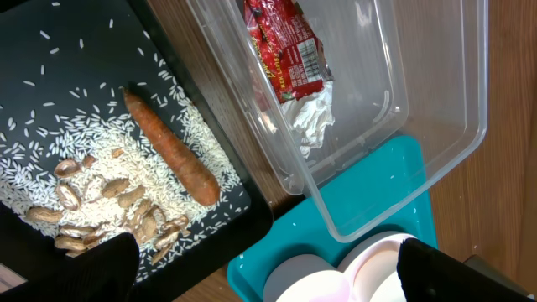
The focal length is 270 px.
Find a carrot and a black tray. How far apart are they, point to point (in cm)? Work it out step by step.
Carrot: pixel (193, 173), depth ≈ 24.4 cm
Black tray: pixel (30, 256), depth ≈ 22.7 cm
Offset across the image ≈ 14.9 cm
Depth offset = 24.4 − 22.7 = 1.7 cm
Distance = √(offset across the image² + depth offset²) = √(14.9² + 1.7²) = 15.0 cm
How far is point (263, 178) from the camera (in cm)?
30.8
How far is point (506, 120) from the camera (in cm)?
46.0
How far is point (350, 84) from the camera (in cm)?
30.7
